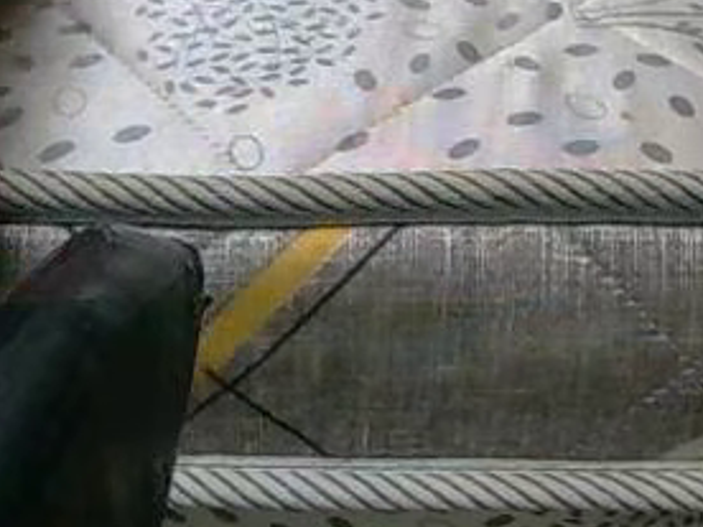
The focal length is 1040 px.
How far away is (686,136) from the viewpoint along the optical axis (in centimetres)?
24.5

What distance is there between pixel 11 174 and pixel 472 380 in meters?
0.117

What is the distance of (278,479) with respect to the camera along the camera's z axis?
0.268 metres

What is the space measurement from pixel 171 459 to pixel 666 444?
179 millimetres

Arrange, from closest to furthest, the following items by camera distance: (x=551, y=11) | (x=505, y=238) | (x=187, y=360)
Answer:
(x=187, y=360) → (x=505, y=238) → (x=551, y=11)

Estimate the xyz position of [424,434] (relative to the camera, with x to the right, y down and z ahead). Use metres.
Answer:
(0.018, 0.041, 0.257)

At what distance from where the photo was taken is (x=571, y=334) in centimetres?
23.9

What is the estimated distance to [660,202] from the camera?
0.233m

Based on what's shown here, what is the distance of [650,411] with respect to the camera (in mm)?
246

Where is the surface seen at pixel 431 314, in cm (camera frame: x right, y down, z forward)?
(1.9, 1.2, 24.0)

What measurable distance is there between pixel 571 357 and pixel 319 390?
60 mm

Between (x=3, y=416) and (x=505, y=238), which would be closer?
(x=3, y=416)

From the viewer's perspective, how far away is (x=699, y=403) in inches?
9.57

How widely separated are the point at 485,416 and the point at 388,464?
1.13 inches

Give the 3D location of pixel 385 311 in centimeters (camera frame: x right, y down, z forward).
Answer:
(0.8, 1.1, 24.1)

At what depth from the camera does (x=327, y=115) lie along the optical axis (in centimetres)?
25.8

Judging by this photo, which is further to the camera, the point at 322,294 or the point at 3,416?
the point at 322,294

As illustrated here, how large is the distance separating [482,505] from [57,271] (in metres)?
0.199

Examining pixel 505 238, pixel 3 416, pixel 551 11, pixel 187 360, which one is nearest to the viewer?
pixel 3 416

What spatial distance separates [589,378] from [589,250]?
3.1cm

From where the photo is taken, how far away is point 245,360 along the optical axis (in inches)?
9.71

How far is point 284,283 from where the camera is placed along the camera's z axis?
0.240 m
